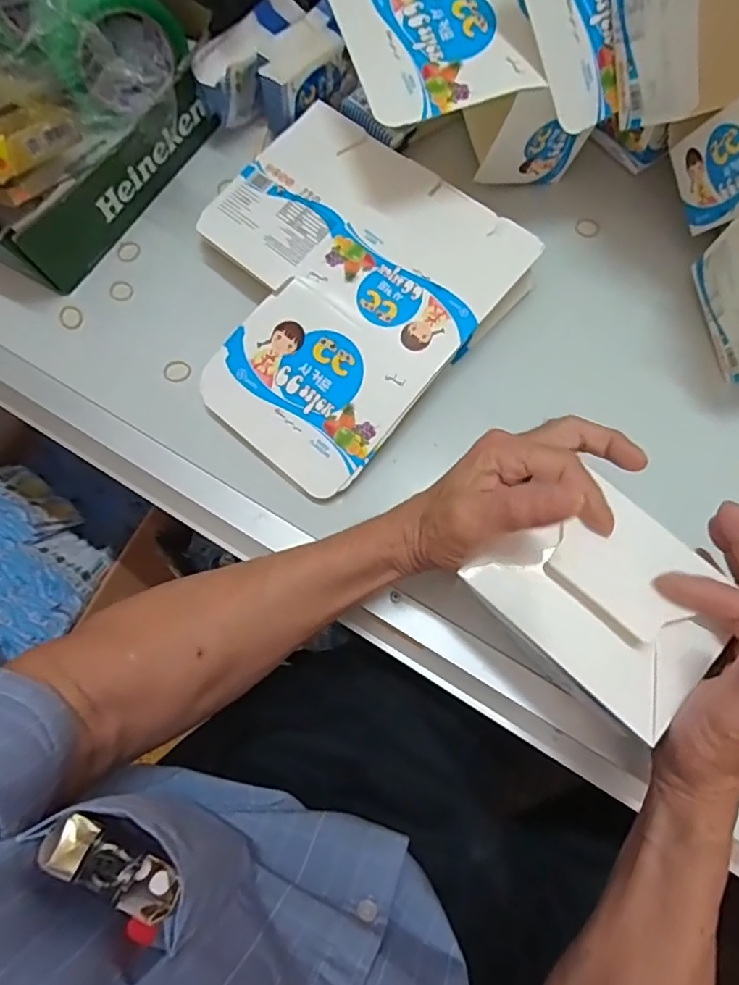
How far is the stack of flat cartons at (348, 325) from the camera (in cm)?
45.4
